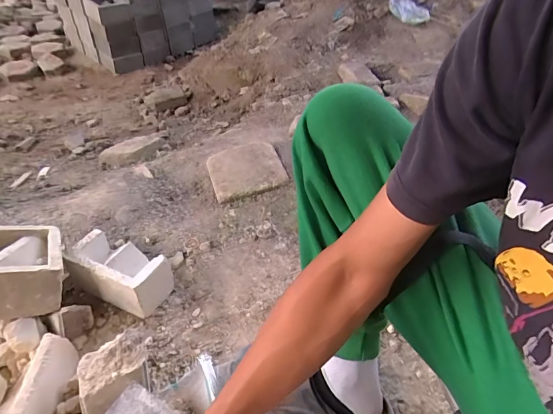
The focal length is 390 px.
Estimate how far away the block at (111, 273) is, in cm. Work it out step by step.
Edge pixels: (66, 251), (168, 297)
True span ≈ 24.0 cm
Span in the image = √((168 − 66)² + (297 − 251)²) = 112 px
Depth = focal length × true span / span in the image = 390 × 24.0 / 112 = 83.6 cm
